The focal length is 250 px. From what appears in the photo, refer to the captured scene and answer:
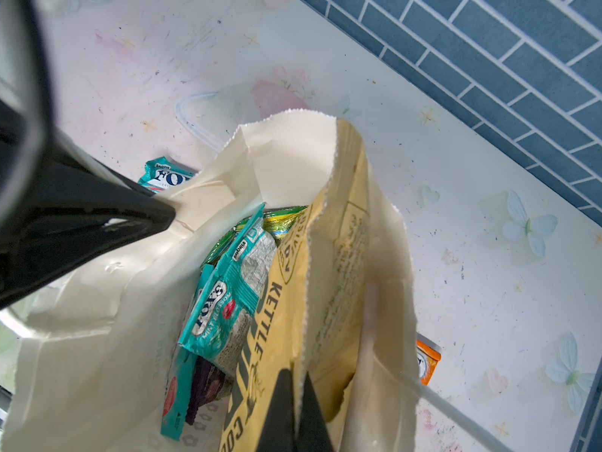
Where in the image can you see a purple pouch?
[204, 387]

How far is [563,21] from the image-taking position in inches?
12.98

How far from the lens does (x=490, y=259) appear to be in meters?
0.45

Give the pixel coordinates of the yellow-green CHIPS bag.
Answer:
[338, 254]

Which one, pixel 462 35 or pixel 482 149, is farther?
pixel 482 149

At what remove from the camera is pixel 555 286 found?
46.0 centimetres

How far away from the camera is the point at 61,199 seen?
0.07 m

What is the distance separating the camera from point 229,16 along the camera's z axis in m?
0.44

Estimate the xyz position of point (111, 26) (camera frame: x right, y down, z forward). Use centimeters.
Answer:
(-30.3, -29.8, 40.6)

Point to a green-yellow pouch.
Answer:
[282,221]

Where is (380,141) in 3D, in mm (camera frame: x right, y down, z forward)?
(136, -134, 450)

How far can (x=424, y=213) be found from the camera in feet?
1.45

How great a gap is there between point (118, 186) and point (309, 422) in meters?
0.11

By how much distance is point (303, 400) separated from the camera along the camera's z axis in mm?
73

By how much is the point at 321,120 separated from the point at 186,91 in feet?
1.26

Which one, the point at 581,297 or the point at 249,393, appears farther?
the point at 581,297

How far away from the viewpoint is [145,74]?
402 mm

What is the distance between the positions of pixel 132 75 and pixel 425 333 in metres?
0.60

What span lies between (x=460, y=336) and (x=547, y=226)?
0.26 metres

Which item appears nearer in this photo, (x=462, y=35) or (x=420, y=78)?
(x=462, y=35)
